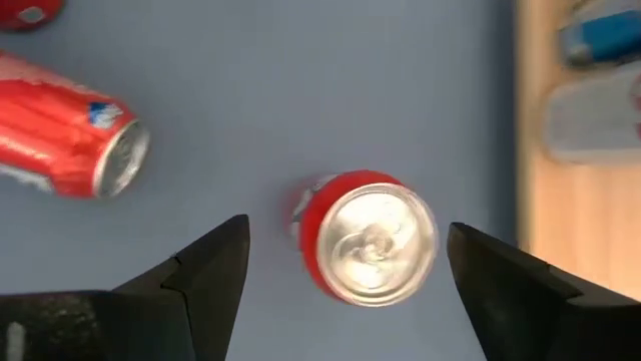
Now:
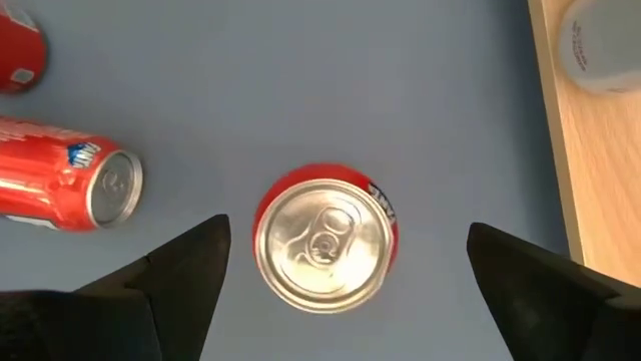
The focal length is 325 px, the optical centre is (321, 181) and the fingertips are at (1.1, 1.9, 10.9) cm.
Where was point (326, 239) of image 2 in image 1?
[377, 238]
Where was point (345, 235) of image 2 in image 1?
[393, 237]
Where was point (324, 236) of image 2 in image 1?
[377, 236]
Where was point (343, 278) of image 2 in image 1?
[387, 275]
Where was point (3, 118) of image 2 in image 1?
[8, 54]
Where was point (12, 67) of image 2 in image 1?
[25, 5]
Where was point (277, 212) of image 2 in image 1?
[341, 207]
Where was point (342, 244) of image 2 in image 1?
[390, 245]
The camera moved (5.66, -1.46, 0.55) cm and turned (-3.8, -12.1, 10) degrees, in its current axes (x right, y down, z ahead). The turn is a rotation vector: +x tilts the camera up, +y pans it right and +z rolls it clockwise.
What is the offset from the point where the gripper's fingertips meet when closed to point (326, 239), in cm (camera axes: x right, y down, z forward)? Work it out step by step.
Match in image 1: (377, 238)
Lens distortion: small
Without the rotation = (377, 238) rotated by (3.8, 12.1, -10) degrees = (458, 202)
Disparity in x = 458 − 326 = 132 px
Pixels from centre = 458 − 321 = 137 px
Depth = (focal length × move right − pixels from centre × move ahead) ÷ disparity = (325 × 5.66 − 137 × 0.55) ÷ 132 = (1839.5 − 75.35) ÷ 132 = 1764.15 ÷ 132 = 13.4 cm
Right of the camera = (x − centre x) × depth ÷ focal length = (326 − 321) × 13.4 ÷ 325 = 0.2 cm
Down from the camera = (y − centre y) × depth ÷ focal length = (239 − 181) × 13.4 ÷ 325 = 2.4 cm
From the fingertips = (right, down, depth) − fingertips = (0.2, 2.4, 13.4) − (1.1, 1.9, 10.9) = (-0.9, 0.5, 2.5) cm
Between the fingers? no
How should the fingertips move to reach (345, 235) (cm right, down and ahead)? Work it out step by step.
Match in image 1: (393, 237)
Lens distortion: small
Without the rotation = (393, 237) rotated by (3.8, 12.1, -10) degrees = (476, 198)
Disparity in x = 476 − 345 = 131 px
Pixels from centre = 476 − 321 = 155 px
Depth = (focal length × move right − pixels from centre × move ahead) ÷ disparity = (325 × 5.66 − 155 × 0.55) ÷ 131 = (1839.5 − 85.25) ÷ 131 = 1754.25 ÷ 131 = 13.4 cm
Right of the camera = (x − centre x) × depth ÷ focal length = (345 − 321) × 13.4 ÷ 325 = 1.0 cm
Down from the camera = (y − centre y) × depth ÷ focal length = (235 − 181) × 13.4 ÷ 325 = 2.2 cm
From the fingertips = (right, down, depth) − fingertips = (1.0, 2.2, 13.4) − (1.1, 1.9, 10.9) = (-0.1, 0.3, 2.5) cm
Between the fingers? no
